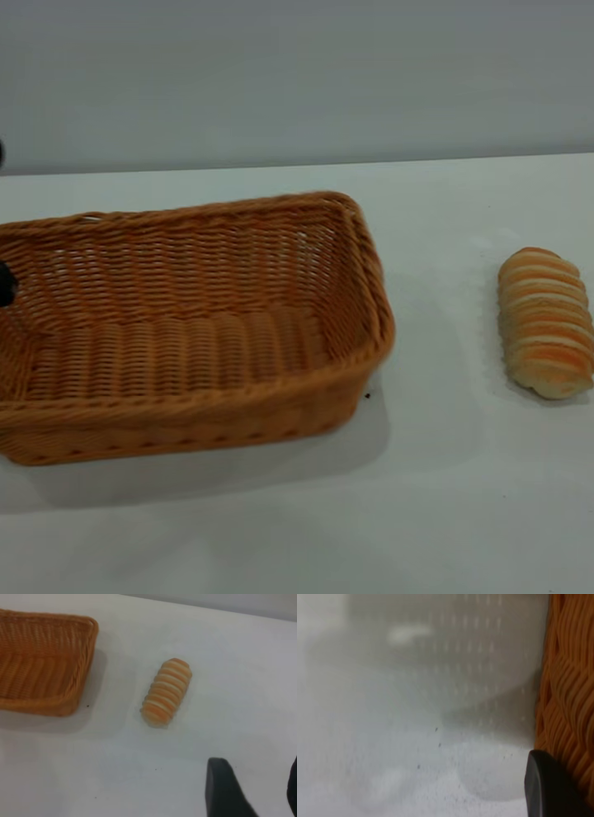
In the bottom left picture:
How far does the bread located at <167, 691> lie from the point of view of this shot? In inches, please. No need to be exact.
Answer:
20
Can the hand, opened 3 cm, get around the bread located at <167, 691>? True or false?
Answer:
false
